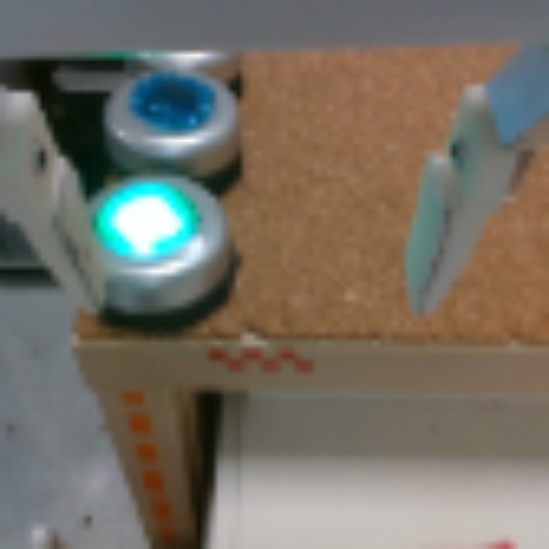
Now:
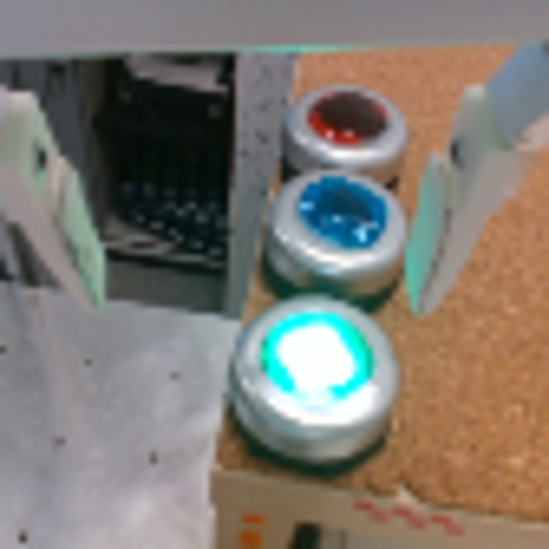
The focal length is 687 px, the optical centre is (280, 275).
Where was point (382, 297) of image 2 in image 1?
[226, 179]
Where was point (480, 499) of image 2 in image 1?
[317, 329]
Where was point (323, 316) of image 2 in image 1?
[153, 188]
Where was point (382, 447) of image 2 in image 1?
[225, 301]
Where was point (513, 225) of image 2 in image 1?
[352, 109]
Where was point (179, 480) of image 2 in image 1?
hidden
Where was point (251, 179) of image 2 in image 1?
hidden
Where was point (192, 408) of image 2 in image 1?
hidden
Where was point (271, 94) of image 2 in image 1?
hidden
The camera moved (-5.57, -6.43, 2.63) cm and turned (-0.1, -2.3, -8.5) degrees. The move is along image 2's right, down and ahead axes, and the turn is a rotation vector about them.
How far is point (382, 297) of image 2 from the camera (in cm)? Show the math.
In image 1: (226, 179)
Lens distortion: small
With the camera's turn undone = (226, 179) rotated by (0.1, 2.3, 8.5) degrees = (268, 173)
Parallax in y = 173 - 297 = -124 px
Pixels from centre = 173 - 275 = -102 px
Depth = (focal length * move down - pixels from centre * move ahead) / parallax = (687 * (-6.43) - (-102) * 2.63) / (-124) = (-4417.41 - (-268.26)) / (-124) = -4149.15 / (-124) = 33.5 cm
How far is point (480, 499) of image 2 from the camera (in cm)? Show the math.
In image 1: (317, 329)
Lens distortion: small
With the camera's turn undone = (317, 329) rotated by (0.1, 2.3, 8.5) degrees = (336, 335)
Parallax in y = 335 - 499 = -164 px
Pixels from centre = 335 - 275 = 60 px
Depth = (focal length * move down - pixels from centre * move ahead) / parallax = (687 * (-6.43) - 60 * 2.63) / (-164) = (-4417.41 - 157.8) / (-164) = -4575.21 / (-164) = 27.9 cm
